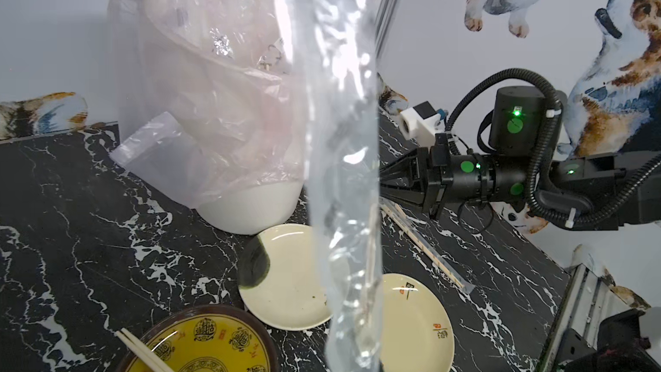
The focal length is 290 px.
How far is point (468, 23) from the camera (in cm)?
65.2
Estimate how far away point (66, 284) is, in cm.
31.7
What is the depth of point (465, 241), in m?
0.574
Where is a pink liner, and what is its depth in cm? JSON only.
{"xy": [211, 135], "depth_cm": 26.0}
